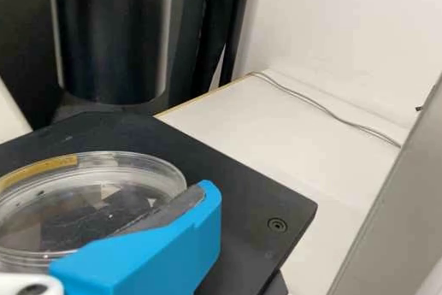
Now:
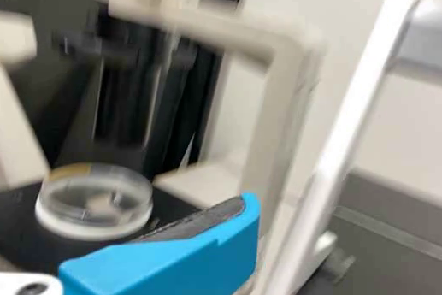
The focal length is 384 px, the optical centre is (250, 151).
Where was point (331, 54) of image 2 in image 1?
out of view
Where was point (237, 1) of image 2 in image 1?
out of view
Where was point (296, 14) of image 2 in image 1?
out of view
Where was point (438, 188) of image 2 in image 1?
out of view
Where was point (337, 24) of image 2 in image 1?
out of view
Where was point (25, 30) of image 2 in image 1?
out of view
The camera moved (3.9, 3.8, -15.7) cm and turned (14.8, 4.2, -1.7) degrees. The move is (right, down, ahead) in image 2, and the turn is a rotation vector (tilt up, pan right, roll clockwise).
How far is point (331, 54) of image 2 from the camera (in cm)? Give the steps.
In image 1: out of view, so can't triangulate
Depth ≈ 90.6 cm
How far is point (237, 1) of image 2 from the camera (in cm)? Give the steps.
In image 1: out of view, so can't triangulate
Depth ≈ 96.5 cm
